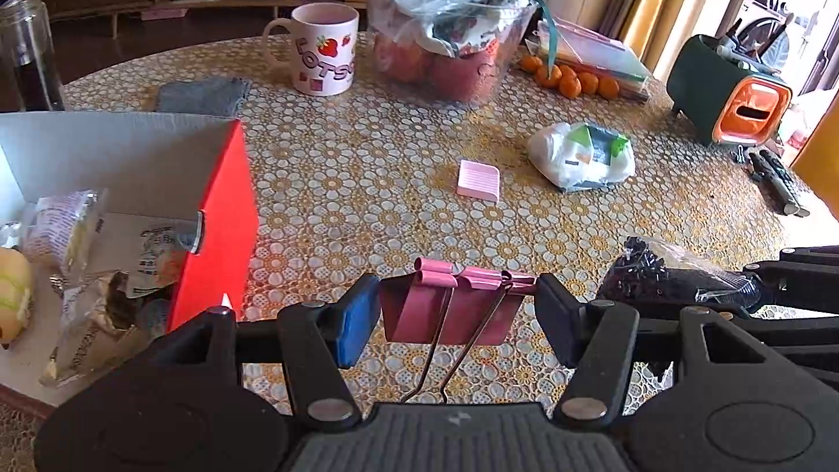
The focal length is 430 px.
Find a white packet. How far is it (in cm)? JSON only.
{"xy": [581, 155], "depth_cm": 44.5}
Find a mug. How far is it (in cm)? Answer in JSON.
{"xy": [321, 48], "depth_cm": 45.0}
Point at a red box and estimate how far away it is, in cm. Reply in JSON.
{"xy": [222, 220], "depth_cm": 23.2}
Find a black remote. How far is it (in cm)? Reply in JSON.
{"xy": [777, 181], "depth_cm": 55.3}
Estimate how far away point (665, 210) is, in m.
0.461
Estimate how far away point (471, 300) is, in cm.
14.0
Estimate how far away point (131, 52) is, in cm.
132.6
